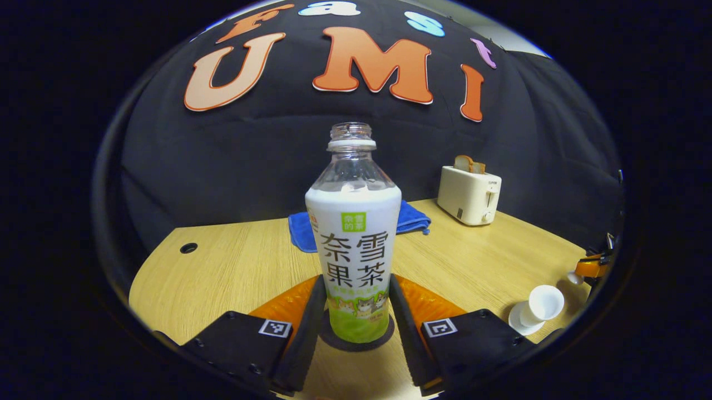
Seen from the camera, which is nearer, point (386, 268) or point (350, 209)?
point (350, 209)

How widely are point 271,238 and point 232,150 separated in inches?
12.71

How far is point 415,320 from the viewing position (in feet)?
0.240

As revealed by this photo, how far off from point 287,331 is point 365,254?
0.215 ft

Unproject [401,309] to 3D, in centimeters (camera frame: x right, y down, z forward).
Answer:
(2.8, 7.5, 9.0)

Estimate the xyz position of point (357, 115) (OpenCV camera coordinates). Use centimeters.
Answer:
(0.5, -30.8, 48.7)

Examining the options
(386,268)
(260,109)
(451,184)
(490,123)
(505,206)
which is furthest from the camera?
(505,206)

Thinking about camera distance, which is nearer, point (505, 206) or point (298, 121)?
point (298, 121)

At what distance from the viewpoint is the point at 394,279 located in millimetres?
129

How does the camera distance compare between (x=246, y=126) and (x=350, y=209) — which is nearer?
(x=350, y=209)

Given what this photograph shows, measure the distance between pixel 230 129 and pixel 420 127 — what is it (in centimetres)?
63.1

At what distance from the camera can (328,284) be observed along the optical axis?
0.114 m

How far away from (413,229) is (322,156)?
1.178 ft

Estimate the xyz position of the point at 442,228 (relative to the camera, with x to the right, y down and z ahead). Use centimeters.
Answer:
(25.3, 8.3, 47.5)

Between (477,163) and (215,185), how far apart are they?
2.890ft

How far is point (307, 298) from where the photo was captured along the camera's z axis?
0.336 feet

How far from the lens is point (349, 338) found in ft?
0.399

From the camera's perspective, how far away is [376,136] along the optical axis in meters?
0.539

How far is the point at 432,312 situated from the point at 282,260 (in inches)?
12.40

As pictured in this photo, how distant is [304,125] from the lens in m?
0.459

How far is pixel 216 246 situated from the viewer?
0.325 meters

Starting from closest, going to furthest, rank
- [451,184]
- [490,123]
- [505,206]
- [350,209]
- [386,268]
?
[350,209]
[386,268]
[451,184]
[490,123]
[505,206]

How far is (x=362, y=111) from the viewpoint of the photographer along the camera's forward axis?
485mm
